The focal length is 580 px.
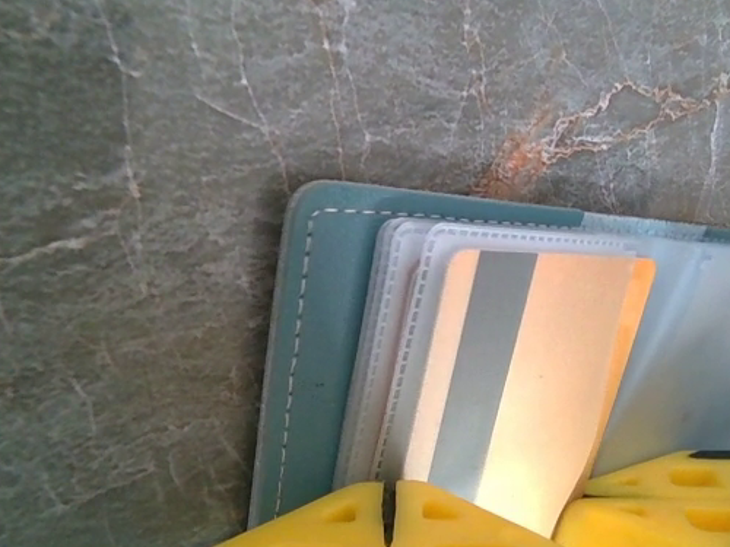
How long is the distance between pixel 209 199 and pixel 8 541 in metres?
0.05

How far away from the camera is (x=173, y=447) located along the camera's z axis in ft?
0.27

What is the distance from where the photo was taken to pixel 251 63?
74 mm

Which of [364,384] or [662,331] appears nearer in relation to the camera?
[364,384]

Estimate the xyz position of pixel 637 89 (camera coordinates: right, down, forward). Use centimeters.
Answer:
(5.4, -3.6, 11.2)

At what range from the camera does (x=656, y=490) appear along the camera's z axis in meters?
0.12

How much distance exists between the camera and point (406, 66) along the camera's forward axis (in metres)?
0.09

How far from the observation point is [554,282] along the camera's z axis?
96mm

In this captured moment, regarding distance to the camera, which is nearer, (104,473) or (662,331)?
(104,473)

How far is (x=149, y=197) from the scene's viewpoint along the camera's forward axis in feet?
0.24

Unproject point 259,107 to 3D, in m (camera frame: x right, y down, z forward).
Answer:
(-0.014, -0.022, 0.076)

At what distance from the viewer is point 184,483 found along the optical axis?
0.08 meters

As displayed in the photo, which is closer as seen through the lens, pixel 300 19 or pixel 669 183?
pixel 300 19

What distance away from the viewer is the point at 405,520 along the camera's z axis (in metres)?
0.07

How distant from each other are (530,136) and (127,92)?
6.6 cm

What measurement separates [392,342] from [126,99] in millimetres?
47

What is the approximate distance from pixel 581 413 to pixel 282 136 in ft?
0.26

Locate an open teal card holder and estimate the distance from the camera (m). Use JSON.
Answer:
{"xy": [302, 358], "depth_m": 0.085}
